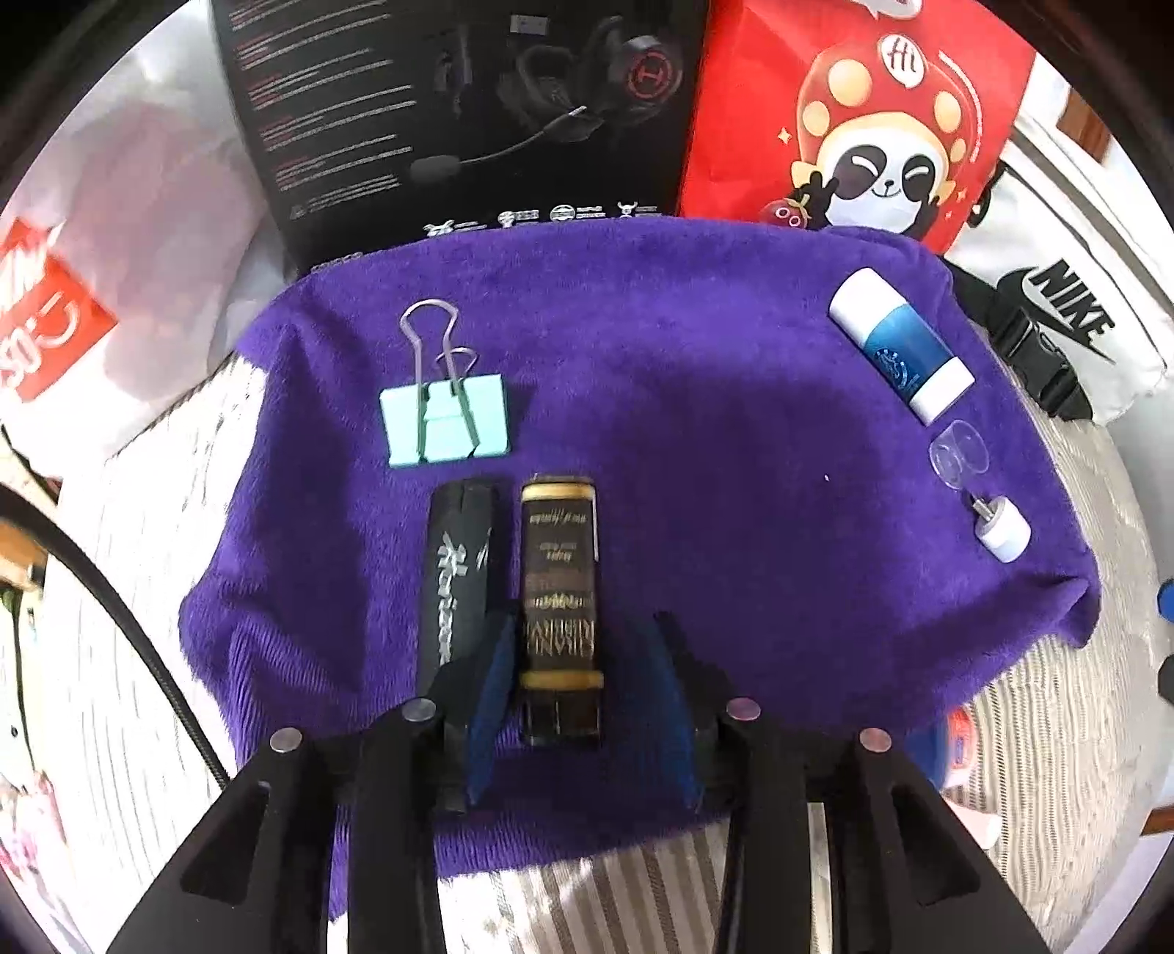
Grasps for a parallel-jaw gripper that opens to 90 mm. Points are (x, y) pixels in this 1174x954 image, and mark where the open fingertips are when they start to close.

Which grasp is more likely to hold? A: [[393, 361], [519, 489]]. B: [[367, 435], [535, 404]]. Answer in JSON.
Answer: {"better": "B", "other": "slips"}

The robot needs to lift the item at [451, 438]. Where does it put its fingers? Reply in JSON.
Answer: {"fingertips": [[351, 433], [557, 429]]}

